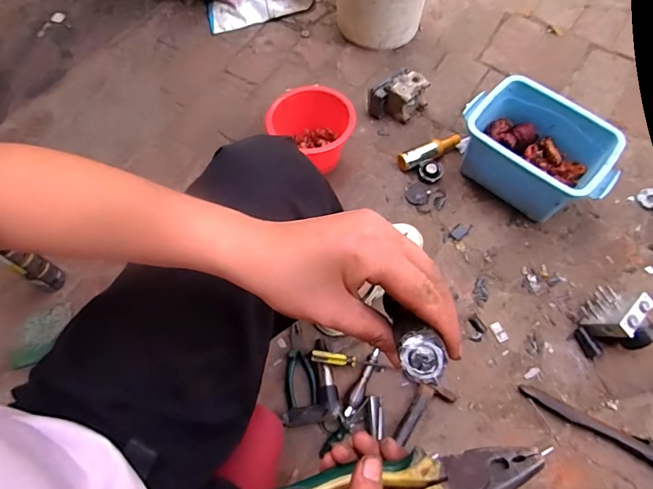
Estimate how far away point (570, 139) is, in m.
0.794
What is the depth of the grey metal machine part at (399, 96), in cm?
99.7
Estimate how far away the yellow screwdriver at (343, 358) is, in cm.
77.4
